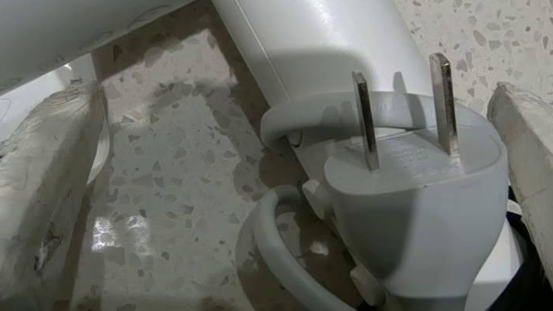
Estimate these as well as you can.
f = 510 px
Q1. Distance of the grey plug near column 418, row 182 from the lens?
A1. approximately 0.094 m

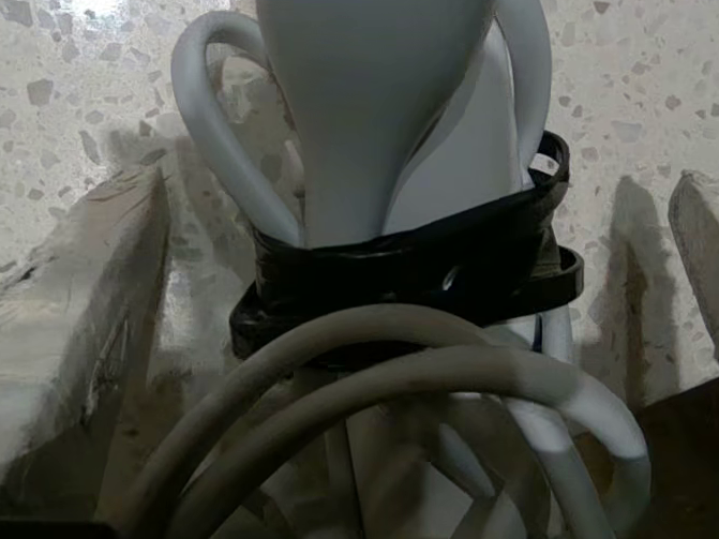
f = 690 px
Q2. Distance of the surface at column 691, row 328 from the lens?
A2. approximately 0.156 m

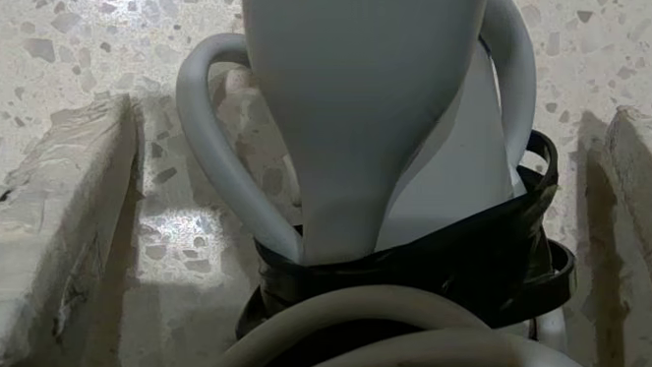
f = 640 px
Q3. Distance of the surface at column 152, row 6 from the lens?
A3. approximately 0.132 m

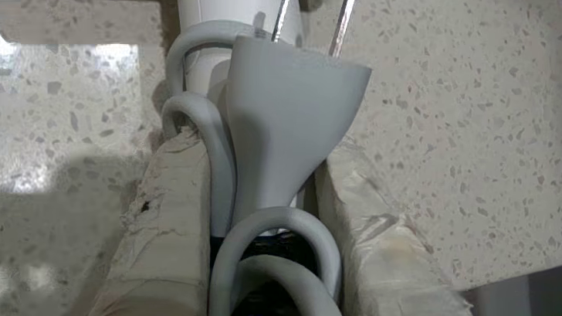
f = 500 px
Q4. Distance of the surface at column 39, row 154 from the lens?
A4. approximately 0.162 m

